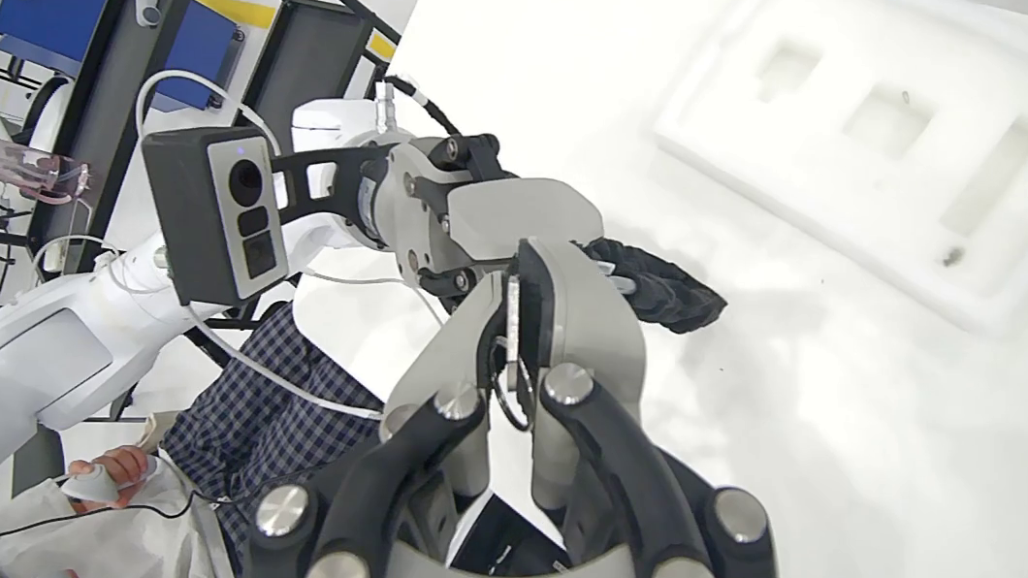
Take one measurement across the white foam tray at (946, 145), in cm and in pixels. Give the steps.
Physical size ≈ 22.1 cm
Opposite edges: (829, 244), (973, 4)
Size in pixels = √((973 - 829)² + (244 - 4)²) = 280 px
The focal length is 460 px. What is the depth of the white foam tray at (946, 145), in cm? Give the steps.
Depth = focal length · physical size / size in pixels = 460 · 22.1 / 280 = 36.3 cm
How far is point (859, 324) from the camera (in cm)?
37.1
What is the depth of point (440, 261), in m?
0.219
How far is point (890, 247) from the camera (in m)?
0.342
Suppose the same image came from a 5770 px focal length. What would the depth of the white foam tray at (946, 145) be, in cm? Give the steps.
Depth = focal length · physical size / size in pixels = 5770 · 22.1 / 280 = 455.4 cm
